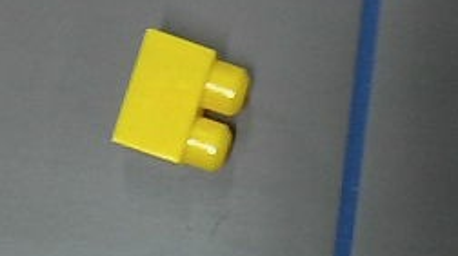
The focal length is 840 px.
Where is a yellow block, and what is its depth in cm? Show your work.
Position in the image: (179, 84)
Endpoints: (164, 159), (202, 45)
Size in the image = √((202 - 164)² + (159 - 45)²) = 120 px
Real size ≈ 6.2 cm
Distance = focal length · real size / size in the image = 840 · 6.2 / 120 = 43.4 cm
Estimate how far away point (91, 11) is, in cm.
46.7
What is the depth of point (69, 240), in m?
0.47
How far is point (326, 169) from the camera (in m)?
0.47
